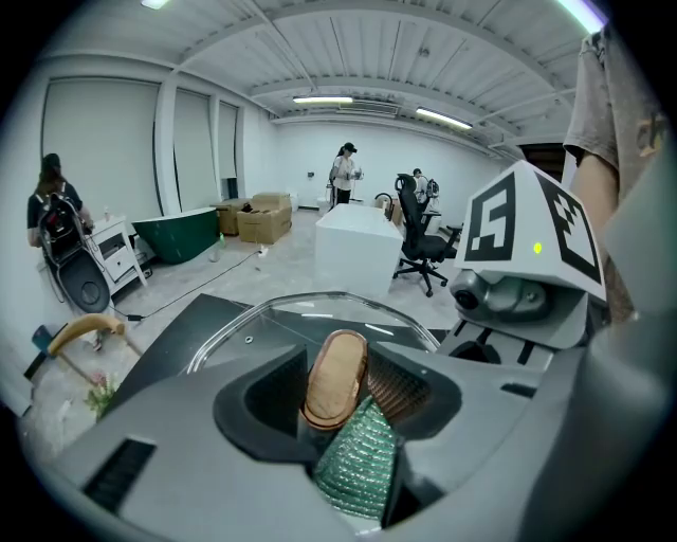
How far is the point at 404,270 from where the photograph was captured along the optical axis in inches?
69.46

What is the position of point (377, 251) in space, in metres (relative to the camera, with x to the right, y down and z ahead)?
(0.352, -0.147, 1.357)

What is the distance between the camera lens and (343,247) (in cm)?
139.4

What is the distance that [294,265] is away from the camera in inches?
72.41

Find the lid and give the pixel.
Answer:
(276, 320)

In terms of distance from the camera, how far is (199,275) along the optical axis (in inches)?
57.25

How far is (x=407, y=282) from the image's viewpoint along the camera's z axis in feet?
5.816

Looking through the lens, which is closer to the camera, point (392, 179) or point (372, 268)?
point (372, 268)

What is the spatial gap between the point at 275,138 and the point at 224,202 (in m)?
2.941

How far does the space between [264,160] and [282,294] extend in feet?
13.535

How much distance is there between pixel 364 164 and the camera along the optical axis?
12.714ft

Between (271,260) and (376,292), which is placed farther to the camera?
(271,260)

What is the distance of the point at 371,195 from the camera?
4.250 meters

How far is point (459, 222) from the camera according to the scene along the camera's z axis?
4097 mm

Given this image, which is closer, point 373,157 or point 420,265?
point 420,265

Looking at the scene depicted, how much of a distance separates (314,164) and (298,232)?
103.19 inches

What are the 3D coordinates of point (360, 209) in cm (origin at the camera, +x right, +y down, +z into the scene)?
(34.7, -87.7, 225.7)

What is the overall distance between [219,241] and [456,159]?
5.962 meters
